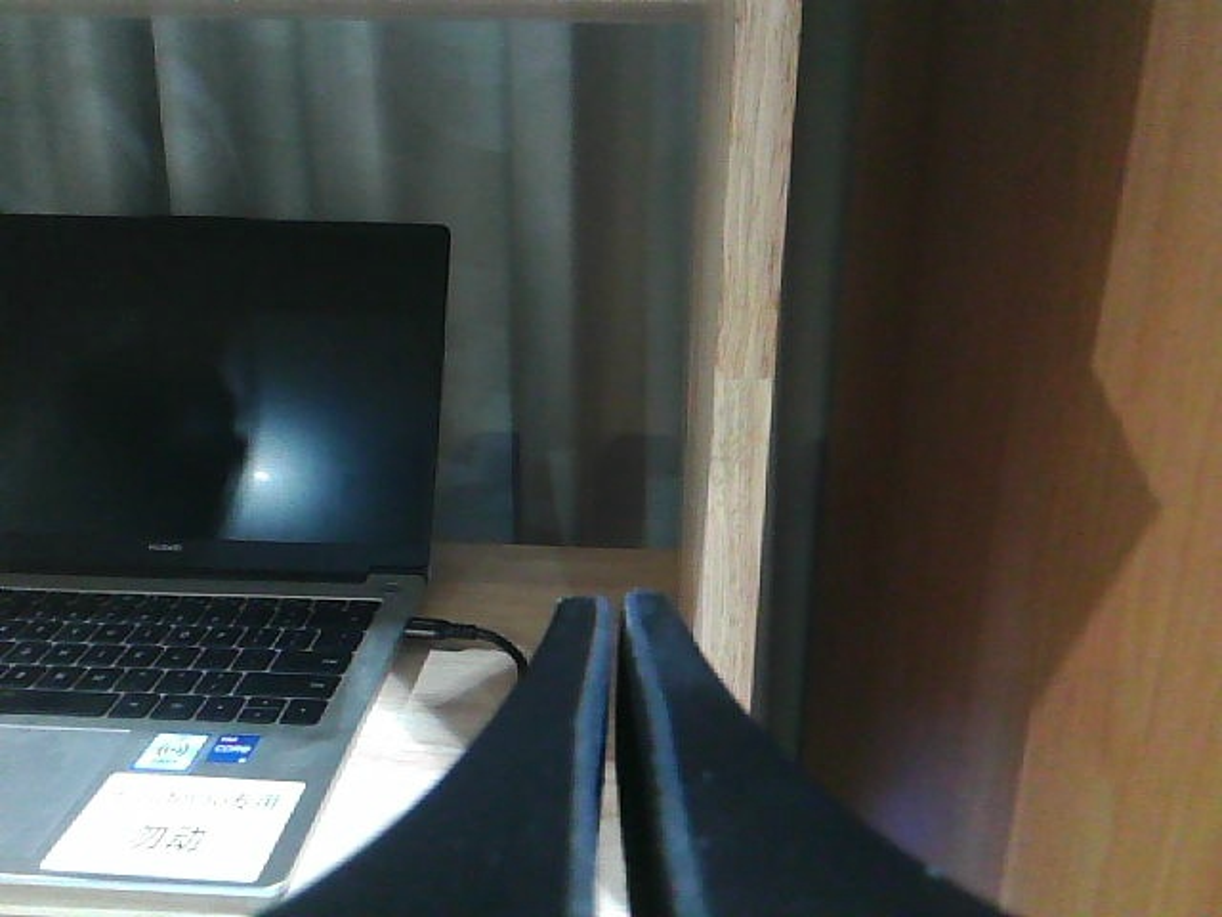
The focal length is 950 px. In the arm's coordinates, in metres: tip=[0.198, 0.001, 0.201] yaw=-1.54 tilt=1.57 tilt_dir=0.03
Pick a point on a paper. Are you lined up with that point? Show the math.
Paper: at (159, 826)
Spot straight below the gripper: below the image
Gap right in the image: about -0.161 m
Gap up in the image: about 0.188 m
Image right, in the arm's axes = (cos(yaw), sin(yaw)) = (cos(-1.54), sin(-1.54)) = (0.031, -1.000)
Image up, in the arm's axes = (-sin(yaw), cos(yaw)) = (1.000, 0.031)
Move = gap right * image right + gap up * image up = -0.161 * (0.031, -1.000) + 0.188 * (1.000, 0.031) = (0.183, 0.167) m
Goal = tip + move = (0.198, 0.001) + (0.183, 0.167) = (0.381, 0.168) m
Length of the move = sqrt(0.183^2 + 0.167^2) = 0.248 m
Lined up (within 0.02 m)? 0.248 >= 0.02, so no
